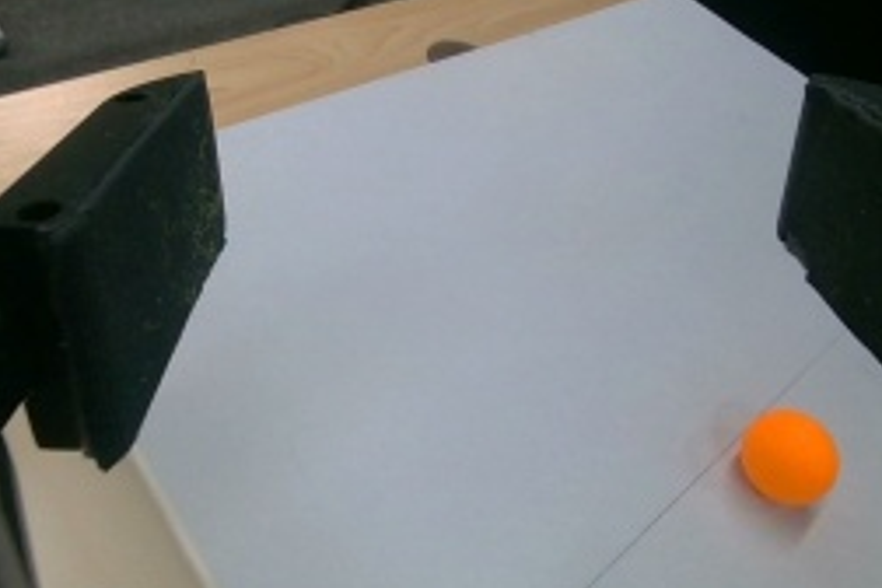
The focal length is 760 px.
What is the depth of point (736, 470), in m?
0.351
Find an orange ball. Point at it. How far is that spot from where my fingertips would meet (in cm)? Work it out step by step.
Where the fingertips would meet: at (488, 153), depth ≈ 10.8 cm
Orange ball: at (792, 460), depth ≈ 32.2 cm
Forward = object depth - fingertip depth = 32.2 - 10.8 = 21.4 cm
Right of the fingertips ≈ 13.9 cm
Down from the fingertips ≈ 12.1 cm
Total distance = sqrt(forward^2 + right^2 + down^2) = sqrt(21.4^2 + 13.9^2 + 12.1^2) = 28.2 cm
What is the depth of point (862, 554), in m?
0.335
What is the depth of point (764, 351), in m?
0.408
